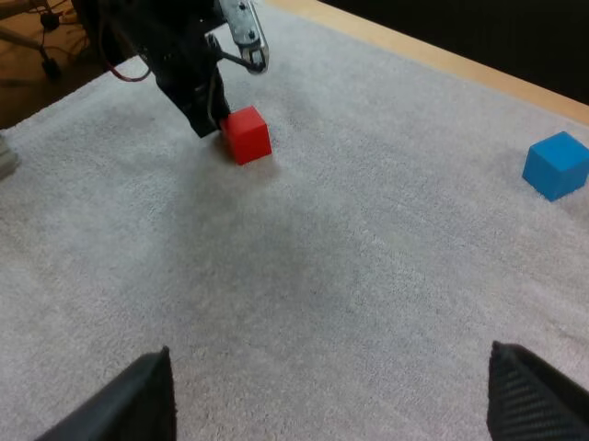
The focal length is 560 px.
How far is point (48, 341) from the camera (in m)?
0.491
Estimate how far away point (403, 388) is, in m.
0.427
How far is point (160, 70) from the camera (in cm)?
50.2
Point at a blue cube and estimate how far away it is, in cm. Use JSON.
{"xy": [556, 166], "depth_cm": 49.4}
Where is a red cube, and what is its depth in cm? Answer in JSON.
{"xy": [247, 134], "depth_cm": 57.4}
